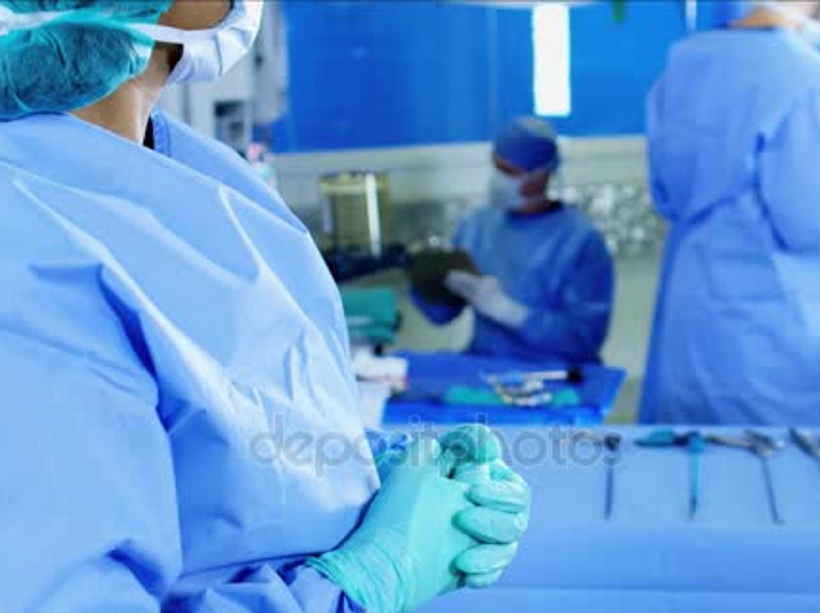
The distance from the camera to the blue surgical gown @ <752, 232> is 478 centimetres.
